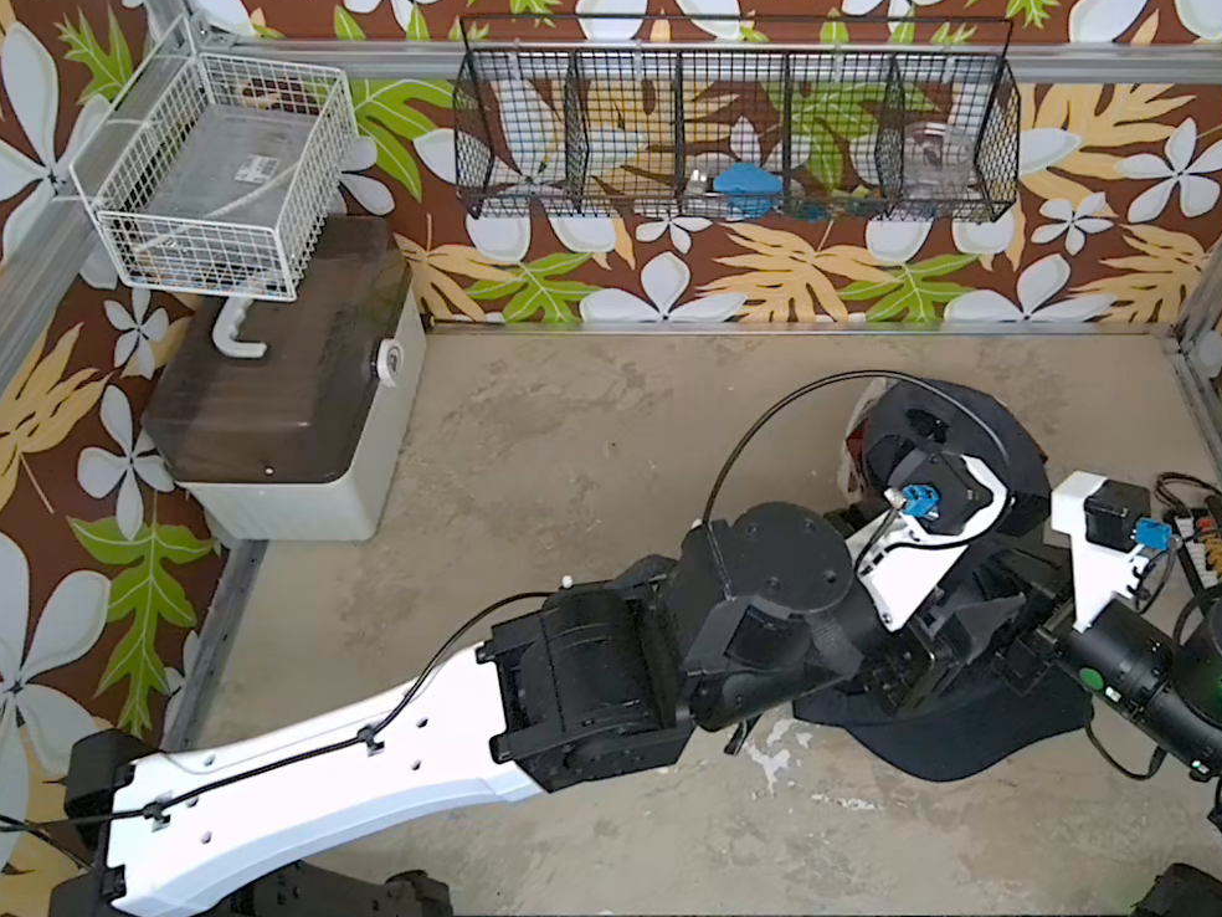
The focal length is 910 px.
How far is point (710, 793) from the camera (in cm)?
85.6
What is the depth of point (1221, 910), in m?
0.671
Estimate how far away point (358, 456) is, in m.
0.938
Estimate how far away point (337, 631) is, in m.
0.963
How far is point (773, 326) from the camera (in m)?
1.278
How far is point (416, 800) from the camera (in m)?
0.407
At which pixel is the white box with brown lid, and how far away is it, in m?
(275, 418), 0.936 m
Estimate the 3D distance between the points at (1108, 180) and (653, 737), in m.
0.956
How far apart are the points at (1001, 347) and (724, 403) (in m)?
0.383
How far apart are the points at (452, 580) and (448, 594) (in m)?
0.016
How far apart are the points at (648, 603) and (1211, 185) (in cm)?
97.9
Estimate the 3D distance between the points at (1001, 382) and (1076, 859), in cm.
57.4
